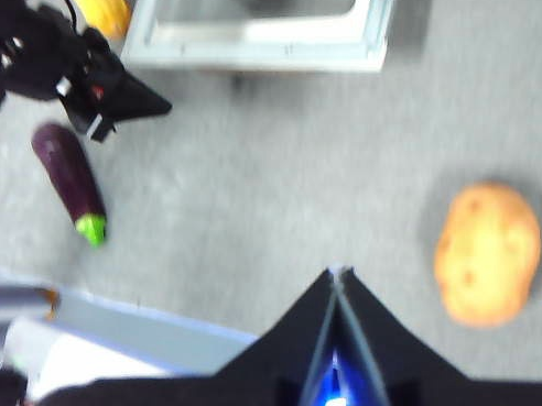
The longest visible dimension of the dark purple eggplant is 15.4 centimeters.
Measured end to end, the potato is approximately 9.6 centimeters.
Of the potato and the dark purple eggplant, the one nearer the lens is the potato.
The estimated distance from the dark purple eggplant at pixel (71, 182) to the potato at pixel (489, 251) is 44.8 centimeters.
